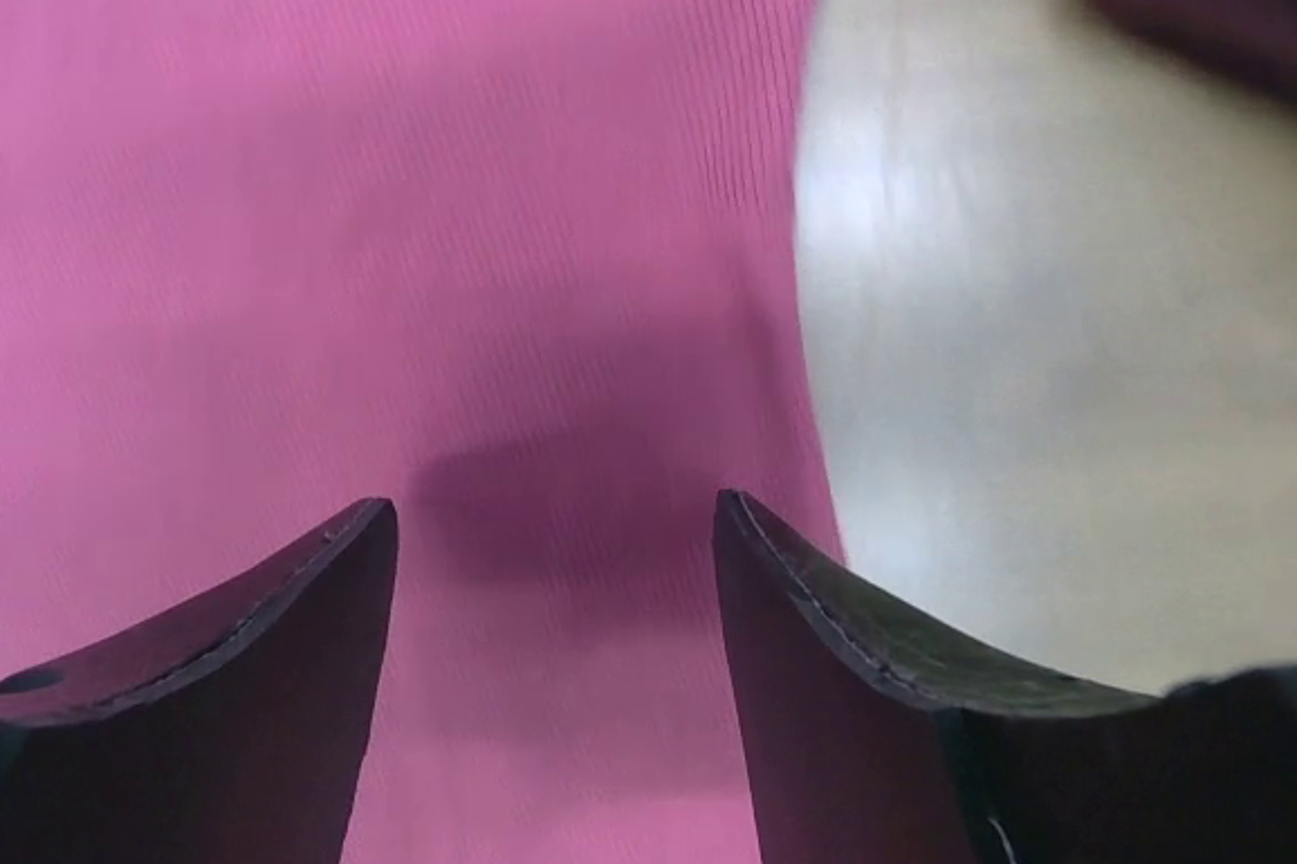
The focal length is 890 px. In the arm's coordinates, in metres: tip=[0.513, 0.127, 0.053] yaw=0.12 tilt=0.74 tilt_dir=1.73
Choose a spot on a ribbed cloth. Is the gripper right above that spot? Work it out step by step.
Ribbed cloth: at (301, 182)
Going straight down, the gripper lands at: (558, 491)
Offset right in the picture ~ -0.045 m
Offset up in the picture ~ 0.057 m
Picture right, in the arm's axes = (cos(yaw), sin(yaw)) = (cos(0.12), sin(0.12)) = (0.993, 0.120)
Picture up, in the arm's axes = (-sin(yaw), cos(yaw)) = (-0.120, 0.993)
Move = offset right * picture right + offset up * picture up = -0.045 * (0.993, 0.120) + 0.057 * (-0.120, 0.993) = (-0.052, 0.051) m
Target = tip + move = (0.513, 0.127) + (-0.052, 0.051) = (0.461, 0.178) m
Length of the move = sqrt((-0.052)**2 + 0.051**2) = 0.073 m
Lined up (within 0.02 m)? 0.073 >= 0.02, so no
